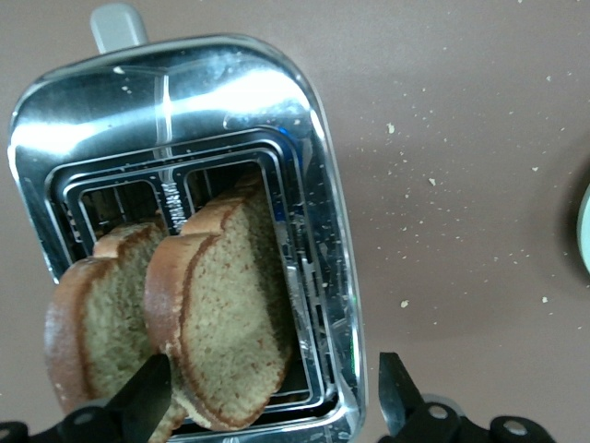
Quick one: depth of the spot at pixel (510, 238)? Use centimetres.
36.1 centimetres
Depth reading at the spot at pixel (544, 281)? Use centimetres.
37.6 centimetres
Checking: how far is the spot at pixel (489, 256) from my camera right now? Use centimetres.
36.8 centimetres
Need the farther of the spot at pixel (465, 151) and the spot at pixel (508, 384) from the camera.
The spot at pixel (508, 384)
